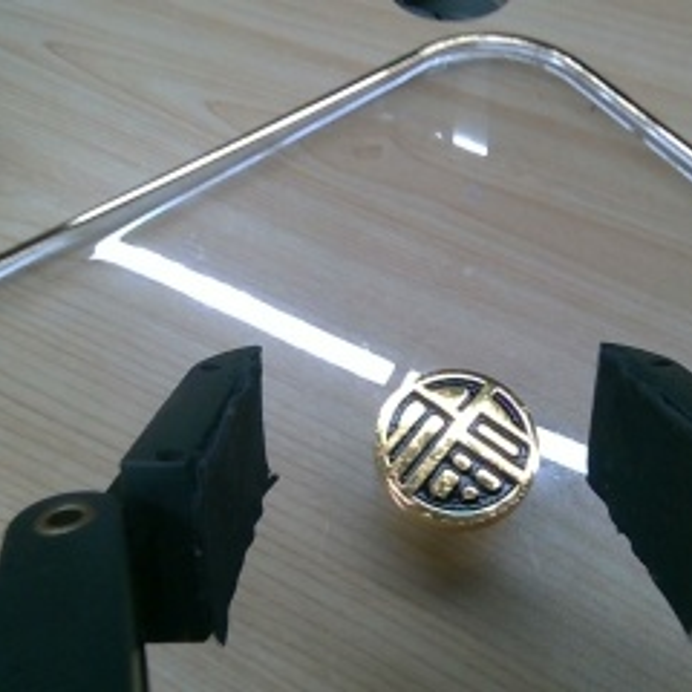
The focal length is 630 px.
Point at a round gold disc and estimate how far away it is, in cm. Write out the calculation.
Pixel: (457, 454)
Edges: (376, 449), (537, 449)
Size in pixels = 537 - 376 = 161 px
Actual size ≈ 3.2 cm
Depth = focal length · actual size / size in pixels = 630 · 3.2 / 161 = 12.5 cm
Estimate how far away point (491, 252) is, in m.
0.183
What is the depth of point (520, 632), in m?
0.134
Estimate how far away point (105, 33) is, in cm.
23.8
